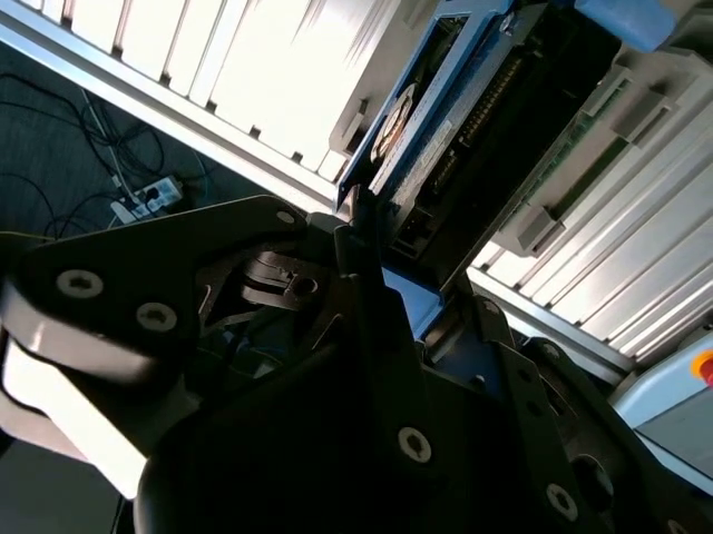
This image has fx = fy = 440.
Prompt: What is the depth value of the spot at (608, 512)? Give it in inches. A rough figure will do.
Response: 3 inches

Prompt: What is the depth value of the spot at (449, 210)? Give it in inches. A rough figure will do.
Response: 5 inches

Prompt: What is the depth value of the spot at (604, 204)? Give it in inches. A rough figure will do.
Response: 15 inches

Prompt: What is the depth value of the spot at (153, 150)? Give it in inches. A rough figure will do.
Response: 50 inches

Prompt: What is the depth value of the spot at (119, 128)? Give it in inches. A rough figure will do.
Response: 49 inches

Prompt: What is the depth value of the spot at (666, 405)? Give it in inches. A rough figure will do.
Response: 17 inches

